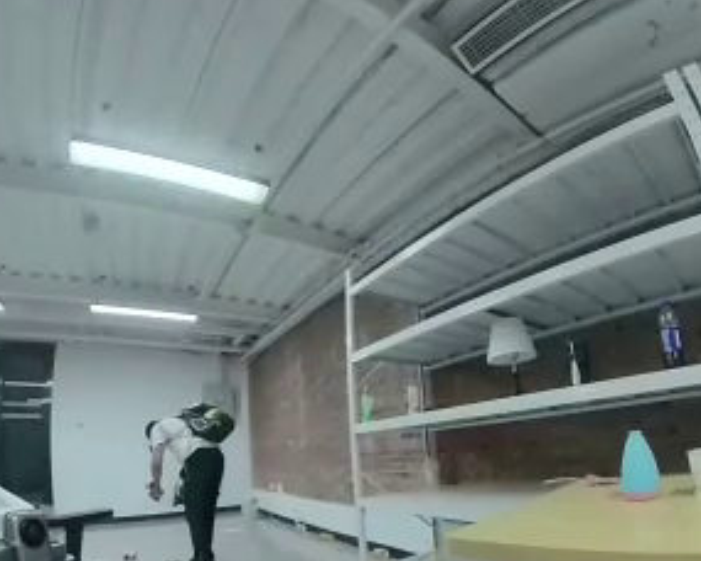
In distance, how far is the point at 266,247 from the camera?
154.95 inches

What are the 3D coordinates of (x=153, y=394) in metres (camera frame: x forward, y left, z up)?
(5.493, 3.046, -1.535)

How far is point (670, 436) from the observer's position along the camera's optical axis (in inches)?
42.17

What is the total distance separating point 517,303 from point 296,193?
7.319 ft

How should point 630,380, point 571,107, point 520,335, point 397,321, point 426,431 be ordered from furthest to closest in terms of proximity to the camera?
point 397,321 → point 426,431 → point 571,107 → point 520,335 → point 630,380

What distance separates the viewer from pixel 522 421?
5.790ft

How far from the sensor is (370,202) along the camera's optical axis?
329.8cm

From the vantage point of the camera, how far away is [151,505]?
4.719 meters

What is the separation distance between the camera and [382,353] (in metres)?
2.033

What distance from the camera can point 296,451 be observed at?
4214 millimetres

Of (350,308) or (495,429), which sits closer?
(495,429)

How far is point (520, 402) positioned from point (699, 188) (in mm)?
1258

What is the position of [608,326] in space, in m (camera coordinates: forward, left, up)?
(1.487, -1.207, -0.155)

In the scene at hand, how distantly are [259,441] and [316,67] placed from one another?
4.979m

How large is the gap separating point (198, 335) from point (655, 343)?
596.6cm

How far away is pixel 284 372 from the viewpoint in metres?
4.896

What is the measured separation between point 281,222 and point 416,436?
2.148m

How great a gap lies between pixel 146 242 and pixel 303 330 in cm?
194.4

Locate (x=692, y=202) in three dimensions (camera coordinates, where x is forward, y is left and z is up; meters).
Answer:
(1.235, -1.420, 0.458)

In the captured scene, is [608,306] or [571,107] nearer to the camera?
[608,306]

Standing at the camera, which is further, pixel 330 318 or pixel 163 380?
pixel 163 380

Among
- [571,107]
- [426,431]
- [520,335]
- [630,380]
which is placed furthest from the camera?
[426,431]

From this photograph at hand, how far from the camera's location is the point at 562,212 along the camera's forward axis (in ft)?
4.991
